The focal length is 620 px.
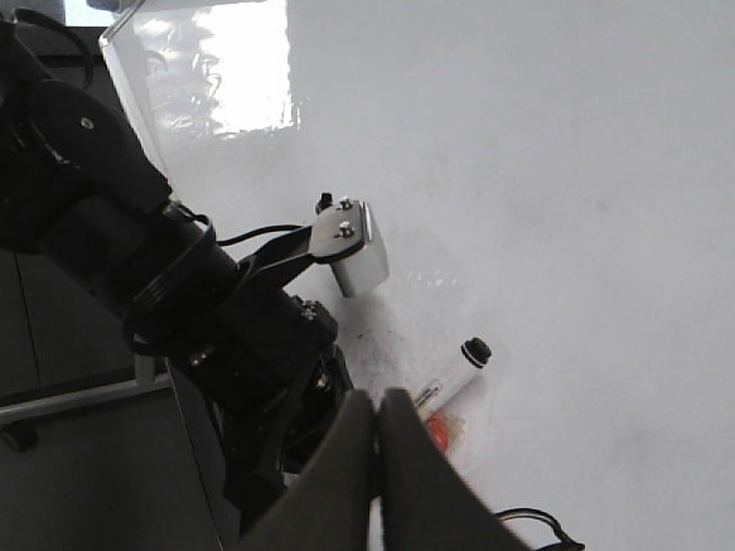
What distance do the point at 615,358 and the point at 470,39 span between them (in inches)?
9.91

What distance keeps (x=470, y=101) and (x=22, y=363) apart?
1.199m

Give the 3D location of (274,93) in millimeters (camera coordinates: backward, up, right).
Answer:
(-554, 163, -83)

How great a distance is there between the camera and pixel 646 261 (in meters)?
0.313

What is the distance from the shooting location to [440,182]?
1.342ft

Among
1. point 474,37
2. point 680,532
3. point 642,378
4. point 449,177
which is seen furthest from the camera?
point 474,37

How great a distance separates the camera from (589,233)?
0.335 m

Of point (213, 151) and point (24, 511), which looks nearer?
point (213, 151)

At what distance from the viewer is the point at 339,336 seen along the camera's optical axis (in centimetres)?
41.0

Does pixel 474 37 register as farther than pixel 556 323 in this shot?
Yes

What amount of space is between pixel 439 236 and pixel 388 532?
1.084ft

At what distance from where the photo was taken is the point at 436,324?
0.370 m

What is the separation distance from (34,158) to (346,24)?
0.345 m

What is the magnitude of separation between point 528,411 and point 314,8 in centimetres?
41.9

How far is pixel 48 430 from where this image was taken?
1.278 m

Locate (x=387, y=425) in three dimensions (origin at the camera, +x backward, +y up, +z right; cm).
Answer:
(-9.5, -2.3, 0.3)

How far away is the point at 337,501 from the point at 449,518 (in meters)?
0.014

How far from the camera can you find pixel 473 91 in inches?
16.52

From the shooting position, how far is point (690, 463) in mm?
270

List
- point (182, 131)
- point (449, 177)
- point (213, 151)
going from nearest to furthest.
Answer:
1. point (449, 177)
2. point (213, 151)
3. point (182, 131)

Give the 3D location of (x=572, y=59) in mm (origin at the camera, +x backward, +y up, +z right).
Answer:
(-381, 134, 128)

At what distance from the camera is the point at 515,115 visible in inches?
15.47

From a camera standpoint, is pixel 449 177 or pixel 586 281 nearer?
pixel 586 281
